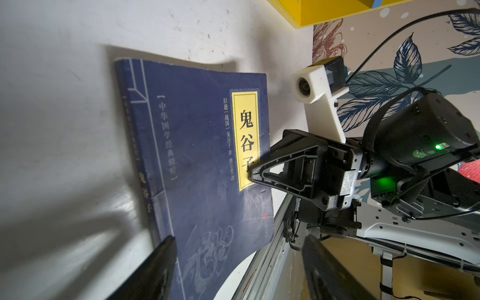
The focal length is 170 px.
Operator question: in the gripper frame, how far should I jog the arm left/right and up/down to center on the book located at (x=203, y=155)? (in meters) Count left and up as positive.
(0.026, 0.025)
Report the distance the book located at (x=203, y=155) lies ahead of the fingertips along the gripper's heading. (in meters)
0.050
